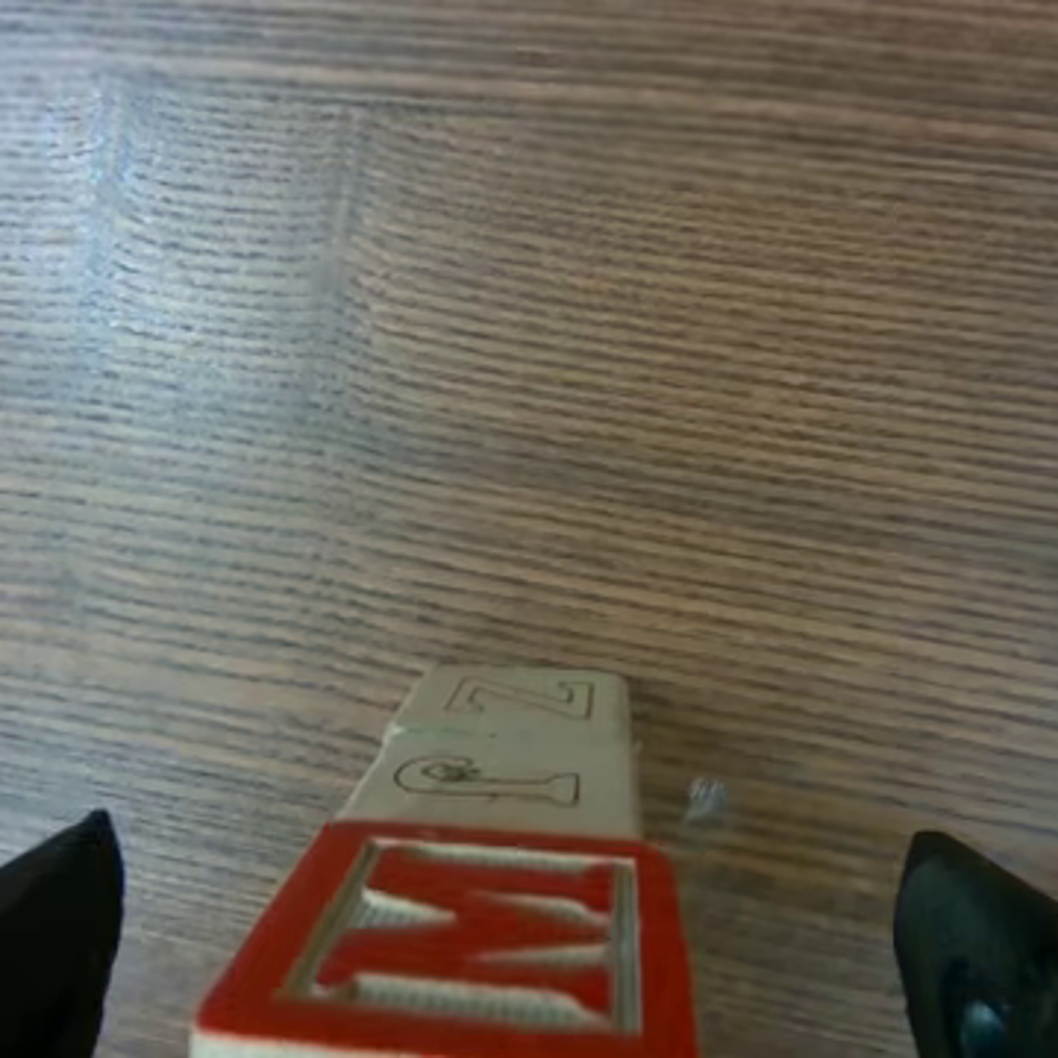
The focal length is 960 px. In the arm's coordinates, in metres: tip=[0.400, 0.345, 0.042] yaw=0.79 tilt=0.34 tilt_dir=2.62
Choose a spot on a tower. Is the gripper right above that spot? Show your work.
Tower: at (495, 771)
Where the gripper would land: (539, 719)
Error right in the picture ≈ -0.001 m
Error up in the picture ≈ 0.008 m (measured in the arm's xy plane; from this camera angle, the point appears below the landing spot)
Picture right, in the arm's axes = (cos(yaw), sin(yaw)) = (cos(0.79), sin(0.79)) = (0.704, 0.710)
Picture up, in the arm's axes = (-sin(yaw), cos(yaw)) = (-0.710, 0.704)
Move = error right · picture right + error up · picture up = -0.001 · (0.704, 0.710) + 0.008 · (-0.710, 0.704) = (-0.006, 0.005) m
Target = tip + move = (0.400, 0.345) + (-0.006, 0.005) = (0.394, 0.350) m
Distance to move = √((-0.006)² + 0.005²) = 0.008 m
Lined up (within 0.02 m)? 0.008 < 0.02, so yes
